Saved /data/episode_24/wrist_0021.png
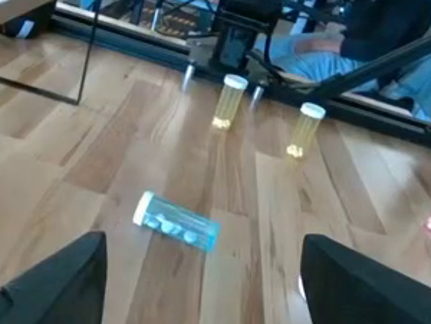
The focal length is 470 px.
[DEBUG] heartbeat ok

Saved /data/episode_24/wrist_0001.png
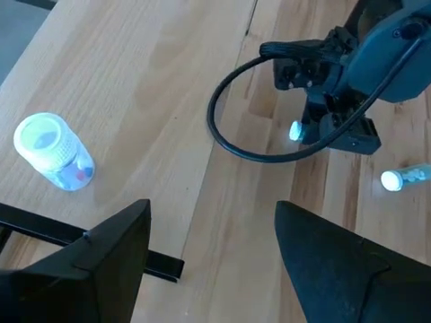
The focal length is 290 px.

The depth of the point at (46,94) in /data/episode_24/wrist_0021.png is 50.0 centimetres.
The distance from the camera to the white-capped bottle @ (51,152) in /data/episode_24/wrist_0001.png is 15.6 centimetres.
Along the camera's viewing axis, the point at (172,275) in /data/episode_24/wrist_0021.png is 32.1 centimetres out.
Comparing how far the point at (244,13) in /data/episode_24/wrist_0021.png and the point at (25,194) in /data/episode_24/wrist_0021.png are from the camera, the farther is the point at (244,13) in /data/episode_24/wrist_0021.png.
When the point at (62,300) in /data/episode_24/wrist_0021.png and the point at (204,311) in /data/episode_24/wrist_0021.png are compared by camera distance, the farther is the point at (204,311) in /data/episode_24/wrist_0021.png.
